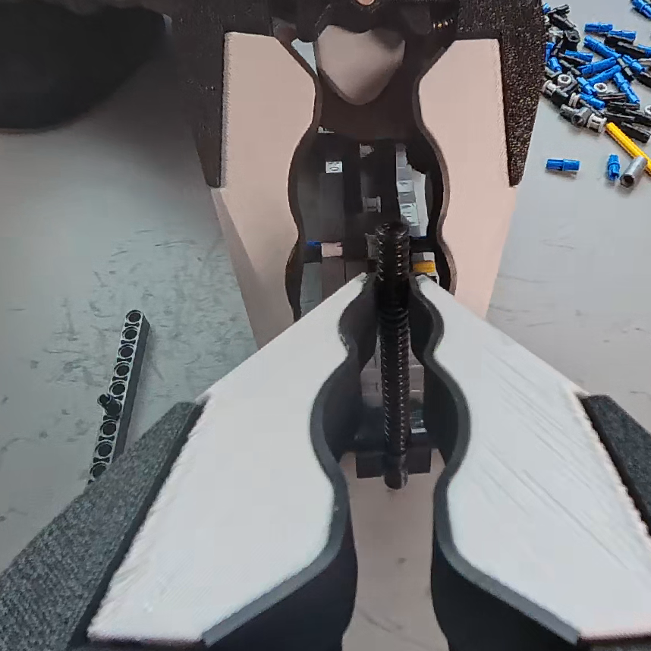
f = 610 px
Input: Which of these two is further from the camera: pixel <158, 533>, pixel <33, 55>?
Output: Pixel <33, 55>
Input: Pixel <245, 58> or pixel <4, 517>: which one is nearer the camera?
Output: Pixel <245, 58>
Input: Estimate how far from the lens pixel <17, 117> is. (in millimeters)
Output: 329 mm
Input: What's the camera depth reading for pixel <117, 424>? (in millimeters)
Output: 234 mm
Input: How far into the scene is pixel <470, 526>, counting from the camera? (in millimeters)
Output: 73 mm
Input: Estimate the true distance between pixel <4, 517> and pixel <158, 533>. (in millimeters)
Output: 179 mm
